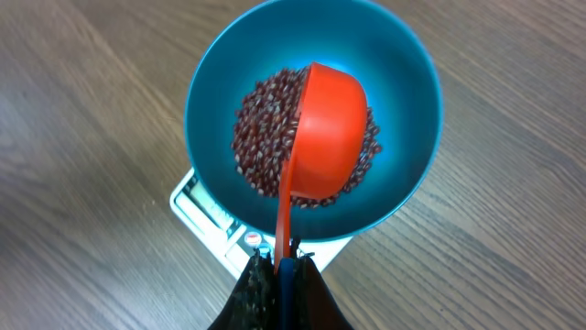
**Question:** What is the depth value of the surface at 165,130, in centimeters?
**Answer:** 31.8

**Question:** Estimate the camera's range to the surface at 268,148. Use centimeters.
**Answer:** 23.5

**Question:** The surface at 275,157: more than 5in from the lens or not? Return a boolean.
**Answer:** True

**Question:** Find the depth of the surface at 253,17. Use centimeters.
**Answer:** 21.0

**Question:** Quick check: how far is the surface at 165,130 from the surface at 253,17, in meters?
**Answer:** 0.167

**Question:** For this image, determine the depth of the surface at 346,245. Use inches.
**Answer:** 10.8

